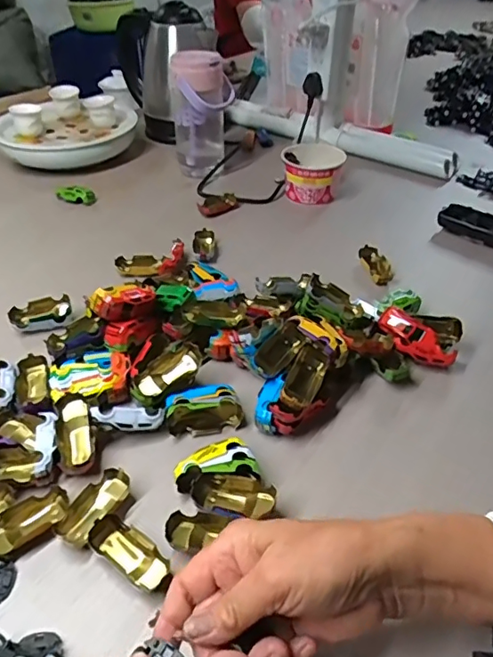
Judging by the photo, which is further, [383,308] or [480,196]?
[480,196]

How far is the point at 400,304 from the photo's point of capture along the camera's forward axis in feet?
1.852

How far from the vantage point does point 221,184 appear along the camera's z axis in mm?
857

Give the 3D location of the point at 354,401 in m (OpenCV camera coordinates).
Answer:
(0.102, 0.069, 0.494)

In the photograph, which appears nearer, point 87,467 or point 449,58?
point 87,467

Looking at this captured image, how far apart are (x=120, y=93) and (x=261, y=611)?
1038 millimetres

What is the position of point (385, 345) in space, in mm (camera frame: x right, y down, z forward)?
(141, 18, 527)

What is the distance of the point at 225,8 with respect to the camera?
1.649m

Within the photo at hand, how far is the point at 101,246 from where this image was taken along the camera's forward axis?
2.347 ft

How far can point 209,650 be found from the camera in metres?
0.276

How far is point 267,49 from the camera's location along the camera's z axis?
1.024 m

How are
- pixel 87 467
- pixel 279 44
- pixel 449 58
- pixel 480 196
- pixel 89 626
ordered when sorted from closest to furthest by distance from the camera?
pixel 89 626 < pixel 87 467 < pixel 480 196 < pixel 279 44 < pixel 449 58

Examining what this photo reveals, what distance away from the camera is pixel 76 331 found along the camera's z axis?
533 millimetres

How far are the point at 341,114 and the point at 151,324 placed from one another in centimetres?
60.4

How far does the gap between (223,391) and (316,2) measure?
70.2cm

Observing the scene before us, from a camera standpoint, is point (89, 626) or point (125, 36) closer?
point (89, 626)

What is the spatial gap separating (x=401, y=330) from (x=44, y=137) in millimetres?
724

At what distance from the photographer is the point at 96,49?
1788mm

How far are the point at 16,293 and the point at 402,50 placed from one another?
734 millimetres

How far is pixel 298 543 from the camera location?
11.11 inches

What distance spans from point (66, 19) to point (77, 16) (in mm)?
423

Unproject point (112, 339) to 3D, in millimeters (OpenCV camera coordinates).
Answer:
(-131, 11, 509)

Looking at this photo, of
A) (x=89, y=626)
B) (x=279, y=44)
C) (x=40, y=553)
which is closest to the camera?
(x=89, y=626)
